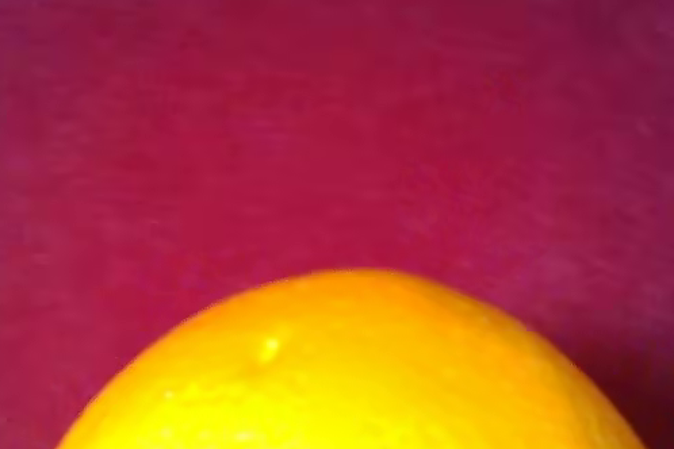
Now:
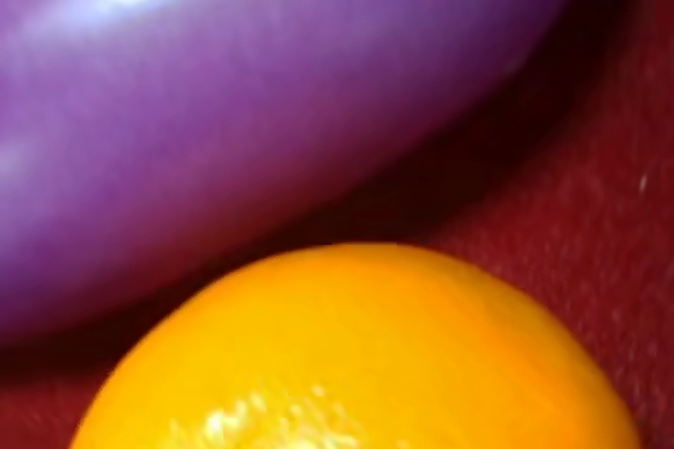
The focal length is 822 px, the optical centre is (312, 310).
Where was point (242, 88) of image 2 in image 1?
out of view
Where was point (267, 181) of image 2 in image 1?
out of view
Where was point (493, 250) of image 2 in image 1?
out of view
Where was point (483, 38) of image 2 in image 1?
out of view
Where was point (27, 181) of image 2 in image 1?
out of view
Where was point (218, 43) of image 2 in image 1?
out of view
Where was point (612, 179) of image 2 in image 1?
out of view
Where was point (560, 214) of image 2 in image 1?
out of view
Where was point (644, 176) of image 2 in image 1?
out of view
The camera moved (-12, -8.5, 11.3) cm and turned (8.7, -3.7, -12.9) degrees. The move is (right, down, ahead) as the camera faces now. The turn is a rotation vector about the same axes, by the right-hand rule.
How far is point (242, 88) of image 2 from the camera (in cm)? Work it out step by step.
Match in image 1: out of view, so can't triangulate
Estimated depth ~ 9.9 cm
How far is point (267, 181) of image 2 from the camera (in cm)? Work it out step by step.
Match in image 1: out of view, so can't triangulate
Estimated depth ~ 10.7 cm
